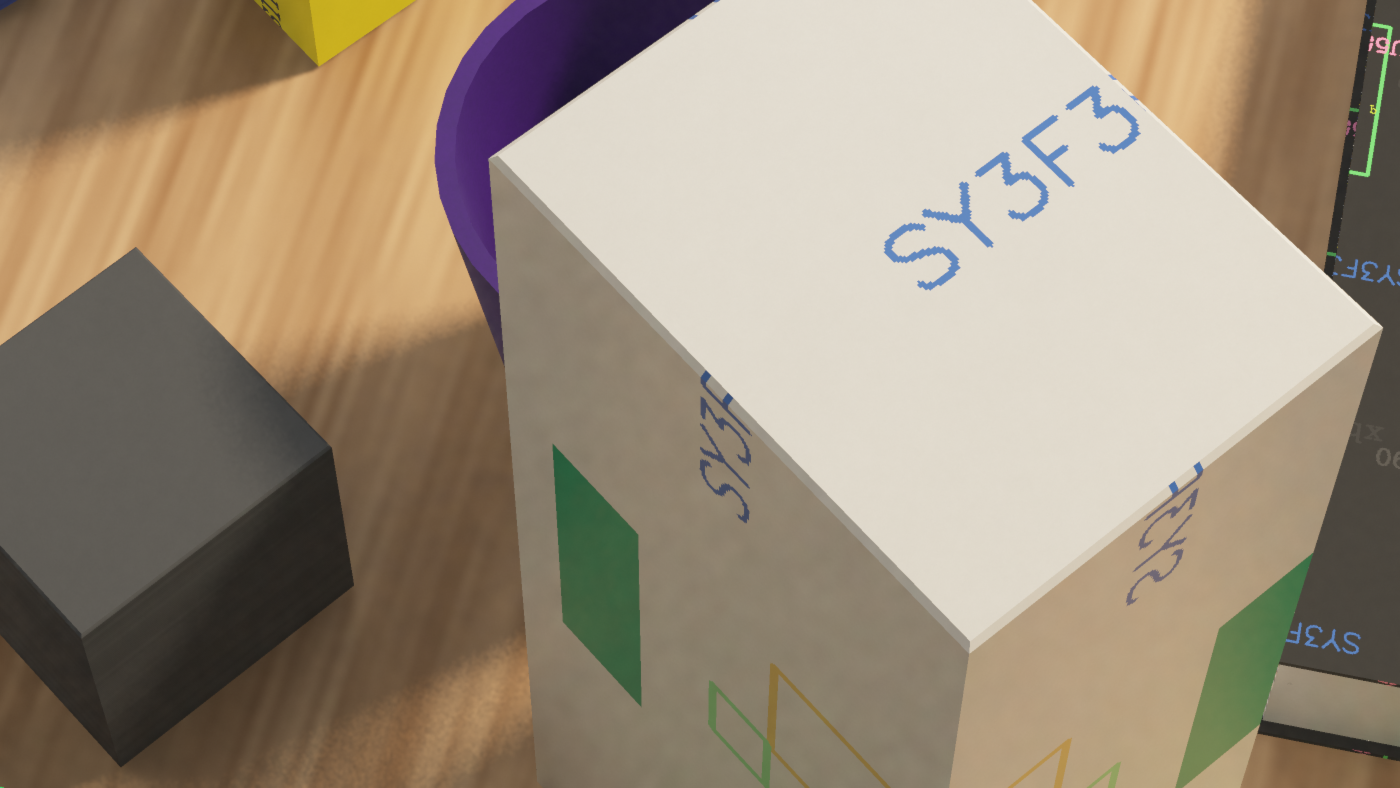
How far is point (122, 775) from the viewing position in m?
0.612

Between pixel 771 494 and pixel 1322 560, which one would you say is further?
pixel 1322 560

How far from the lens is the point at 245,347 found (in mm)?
650

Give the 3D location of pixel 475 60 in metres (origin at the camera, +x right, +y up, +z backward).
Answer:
(-0.033, 0.050, -0.587)

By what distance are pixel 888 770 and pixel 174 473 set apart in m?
0.156

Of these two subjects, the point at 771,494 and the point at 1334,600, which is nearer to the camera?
the point at 771,494

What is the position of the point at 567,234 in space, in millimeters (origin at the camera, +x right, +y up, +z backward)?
(-15, 18, -449)

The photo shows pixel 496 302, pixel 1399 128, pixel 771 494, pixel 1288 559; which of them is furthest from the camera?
pixel 1399 128

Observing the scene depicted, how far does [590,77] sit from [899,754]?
178mm

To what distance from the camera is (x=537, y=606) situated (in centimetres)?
55.1

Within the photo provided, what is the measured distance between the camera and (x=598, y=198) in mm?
451

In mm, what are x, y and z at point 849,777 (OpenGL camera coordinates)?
(18, -47, -484)

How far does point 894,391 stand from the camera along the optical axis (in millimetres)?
439

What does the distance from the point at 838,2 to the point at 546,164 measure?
4.1cm

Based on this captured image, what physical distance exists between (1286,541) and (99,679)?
0.193 m

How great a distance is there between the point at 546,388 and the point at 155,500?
0.113 m

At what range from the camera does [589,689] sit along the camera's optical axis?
21.86 inches

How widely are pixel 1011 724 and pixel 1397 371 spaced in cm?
18.4

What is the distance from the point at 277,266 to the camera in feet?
2.156

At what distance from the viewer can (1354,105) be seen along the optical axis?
0.672 meters

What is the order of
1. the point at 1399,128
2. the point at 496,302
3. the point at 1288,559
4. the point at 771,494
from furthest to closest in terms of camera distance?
the point at 1399,128, the point at 496,302, the point at 1288,559, the point at 771,494

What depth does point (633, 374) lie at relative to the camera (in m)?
0.459
